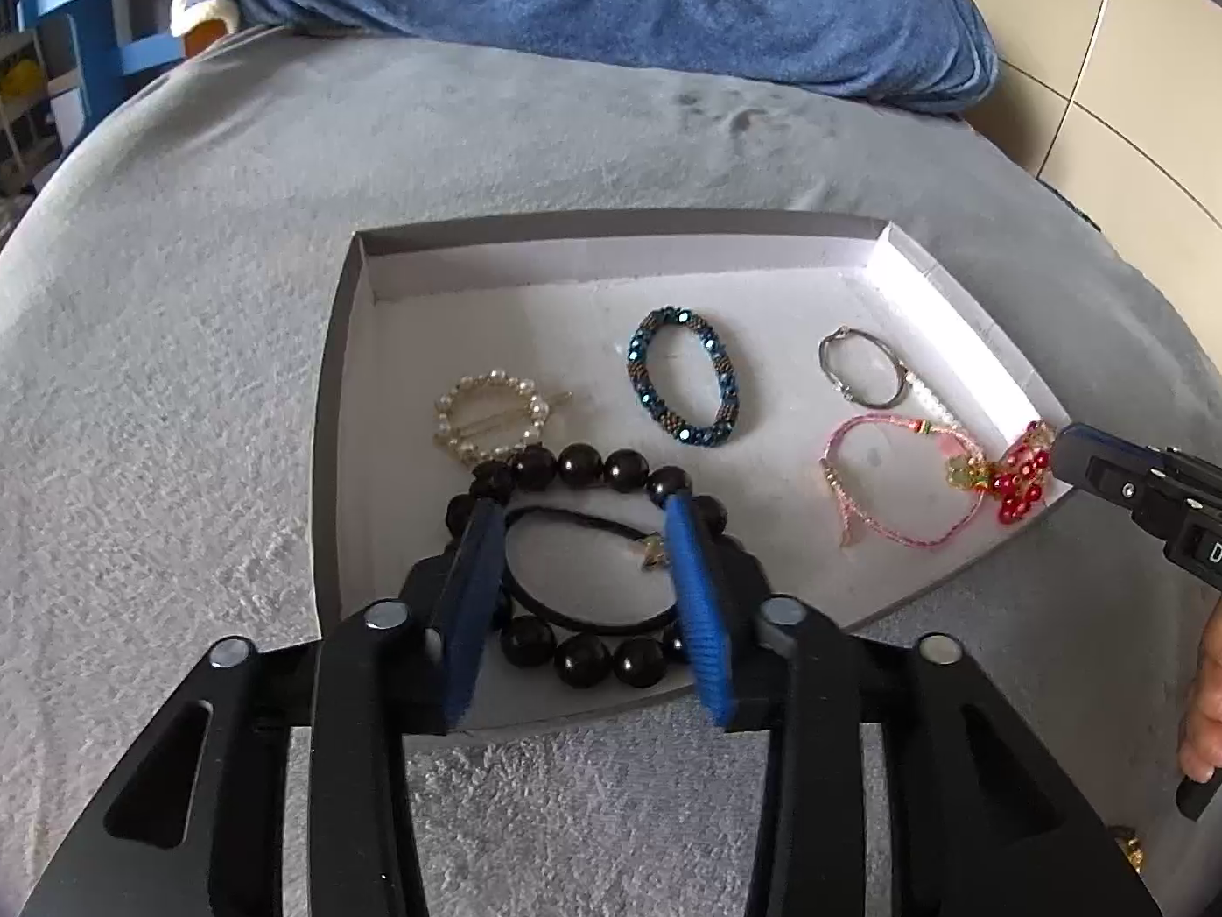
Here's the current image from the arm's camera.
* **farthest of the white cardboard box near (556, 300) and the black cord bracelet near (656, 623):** The white cardboard box.
